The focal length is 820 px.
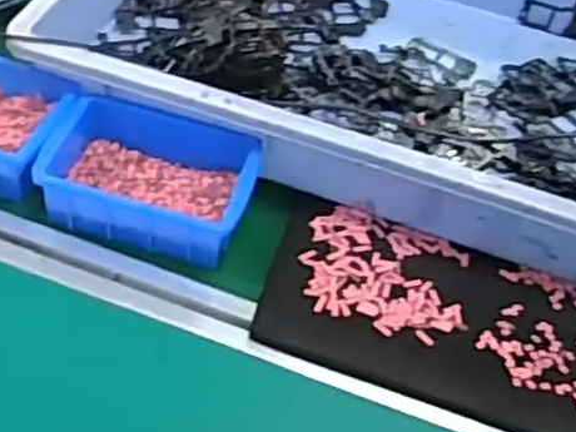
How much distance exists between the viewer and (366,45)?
775 mm

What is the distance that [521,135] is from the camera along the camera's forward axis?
721 millimetres

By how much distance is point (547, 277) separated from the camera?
62.7cm

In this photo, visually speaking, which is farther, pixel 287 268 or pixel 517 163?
pixel 517 163

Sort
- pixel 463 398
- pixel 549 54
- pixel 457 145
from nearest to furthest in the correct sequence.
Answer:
pixel 463 398 < pixel 457 145 < pixel 549 54

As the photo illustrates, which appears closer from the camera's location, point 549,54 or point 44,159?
point 44,159

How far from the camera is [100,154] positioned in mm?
633

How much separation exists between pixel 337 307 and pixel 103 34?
13.56 inches

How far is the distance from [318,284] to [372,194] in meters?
0.09

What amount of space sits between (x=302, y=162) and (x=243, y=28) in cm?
15.4

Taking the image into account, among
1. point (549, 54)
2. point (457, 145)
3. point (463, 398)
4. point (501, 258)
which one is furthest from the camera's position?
point (549, 54)

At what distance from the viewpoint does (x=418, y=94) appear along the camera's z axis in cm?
72.7

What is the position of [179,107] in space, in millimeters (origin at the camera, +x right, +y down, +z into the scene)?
(-82, -82, 608)

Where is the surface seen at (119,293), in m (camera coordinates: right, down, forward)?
(-0.119, 0.054, 0.581)

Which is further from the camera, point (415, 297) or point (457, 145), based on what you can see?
point (457, 145)

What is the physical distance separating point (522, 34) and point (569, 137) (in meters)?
0.15

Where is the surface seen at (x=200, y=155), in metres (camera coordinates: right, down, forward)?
(-0.068, -0.047, 0.632)

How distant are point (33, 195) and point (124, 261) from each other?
0.274ft

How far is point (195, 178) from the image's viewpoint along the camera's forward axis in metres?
0.64

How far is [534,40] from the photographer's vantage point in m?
0.82

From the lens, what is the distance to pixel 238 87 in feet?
2.23

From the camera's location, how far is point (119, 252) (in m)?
0.60

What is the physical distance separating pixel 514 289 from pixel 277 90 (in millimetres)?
250
